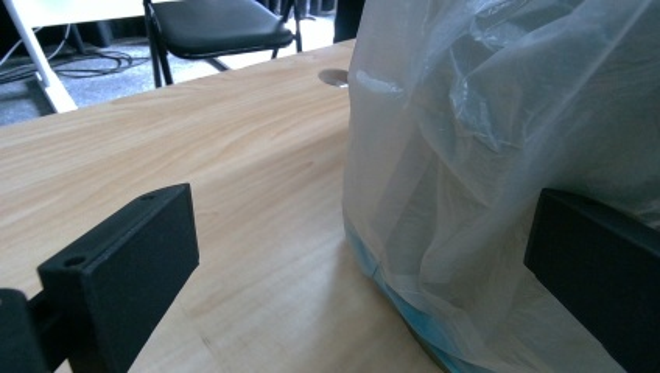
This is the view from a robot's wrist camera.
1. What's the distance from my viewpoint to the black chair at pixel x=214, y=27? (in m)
About 0.923 meters
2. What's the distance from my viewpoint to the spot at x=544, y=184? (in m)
About 0.083 meters
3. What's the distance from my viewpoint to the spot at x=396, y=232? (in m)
About 0.146 meters
